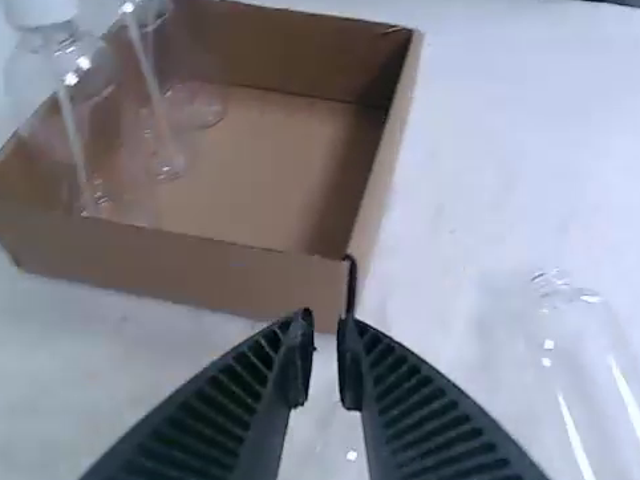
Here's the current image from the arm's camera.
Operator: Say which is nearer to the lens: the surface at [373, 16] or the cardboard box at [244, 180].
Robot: cardboard box at [244, 180]
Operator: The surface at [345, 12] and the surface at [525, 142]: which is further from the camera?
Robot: surface at [345, 12]
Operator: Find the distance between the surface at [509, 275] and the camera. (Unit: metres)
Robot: 0.273
